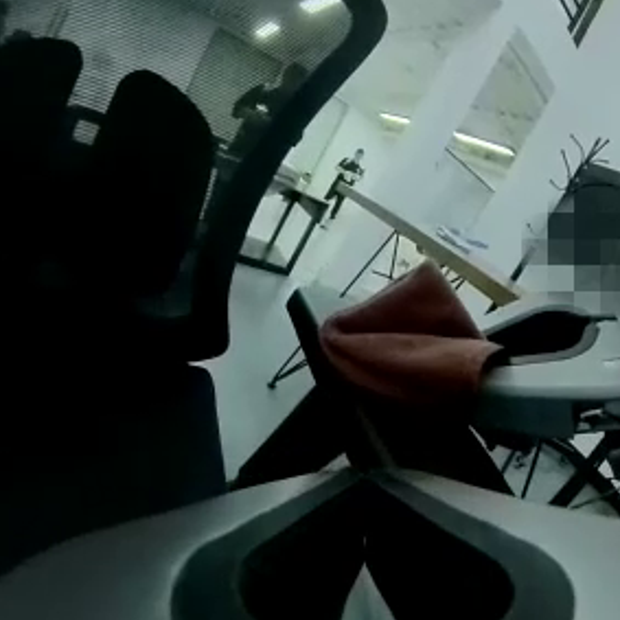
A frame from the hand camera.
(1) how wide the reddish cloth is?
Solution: 2.6 inches
